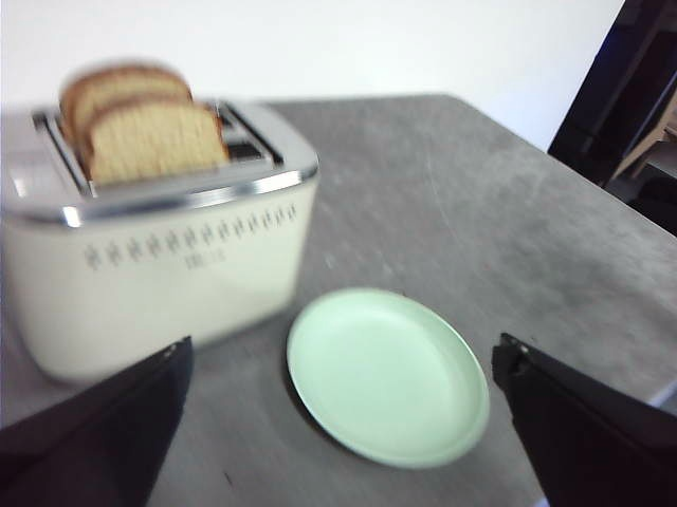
The span of the bread seen at (142, 137) along its longest direction is 9.6 cm.
To fit around the plate seen at (384, 374), the fingers should spread 21.2 cm.
The depth at the bread seen at (142, 137) is 34.6 cm.
The width of the bread seen at (142, 137) is 5.6 cm.
